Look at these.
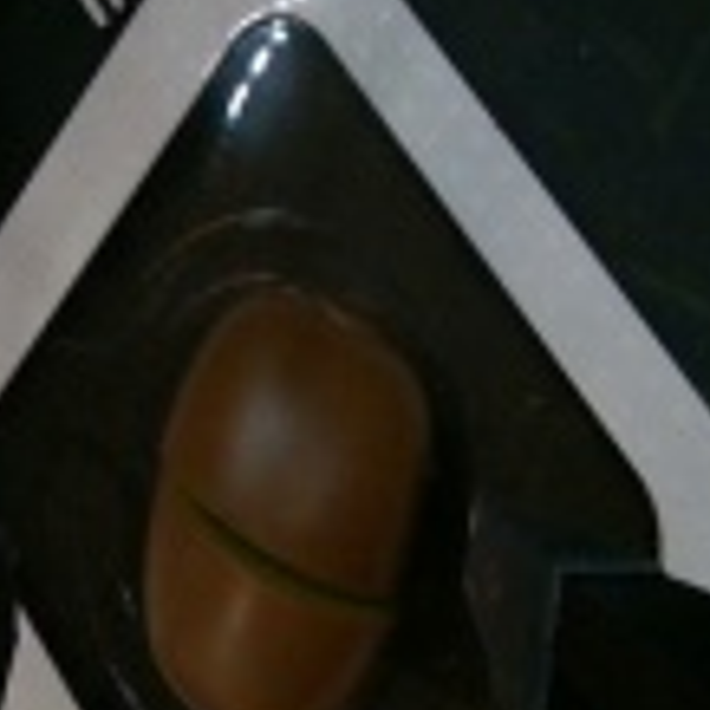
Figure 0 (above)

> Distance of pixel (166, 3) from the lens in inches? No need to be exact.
Somewhere near 10 in.
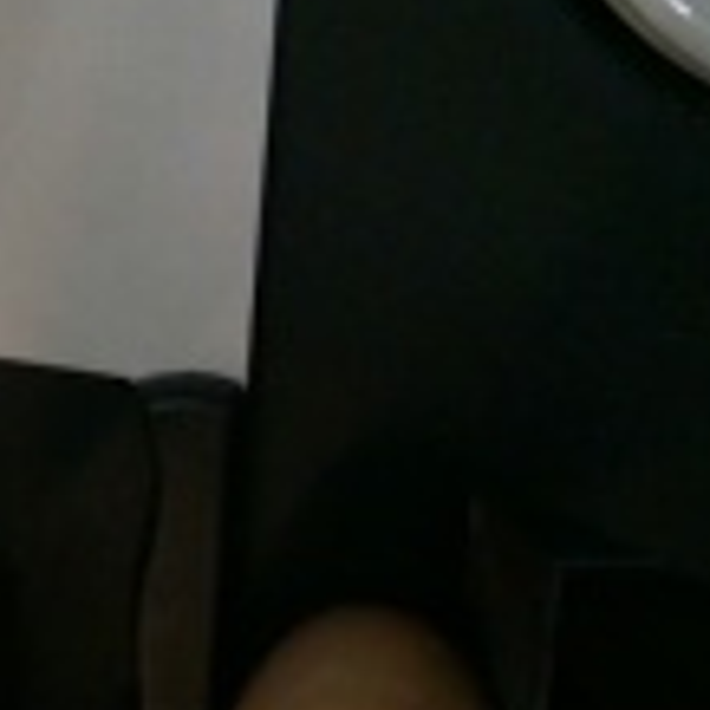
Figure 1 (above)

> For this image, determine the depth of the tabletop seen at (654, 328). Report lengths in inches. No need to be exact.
The camera is 6 in from the tabletop seen at (654, 328).
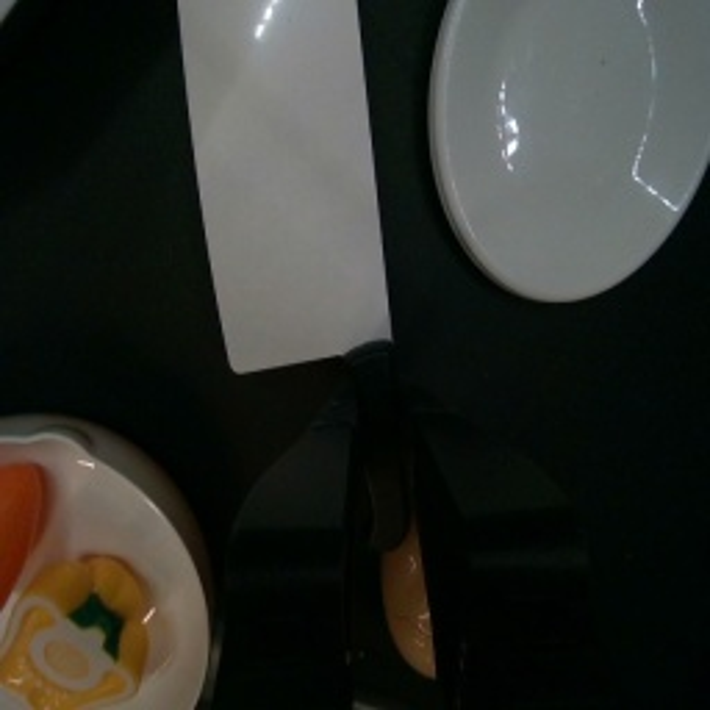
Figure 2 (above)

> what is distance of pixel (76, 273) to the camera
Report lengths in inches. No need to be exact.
Pixel (76, 273) sits about 5 in away.
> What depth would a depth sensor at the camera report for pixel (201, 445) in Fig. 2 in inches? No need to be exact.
6 in or so.
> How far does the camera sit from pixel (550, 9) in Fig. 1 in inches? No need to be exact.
The camera is 5 in from pixel (550, 9) in Fig. 1.
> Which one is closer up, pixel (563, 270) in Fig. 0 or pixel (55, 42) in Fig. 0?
Pixel (563, 270) in Fig. 0 is closer to the camera.
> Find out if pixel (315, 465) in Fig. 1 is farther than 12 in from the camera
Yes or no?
no
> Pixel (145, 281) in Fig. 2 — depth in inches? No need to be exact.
About 5 in from the camera.
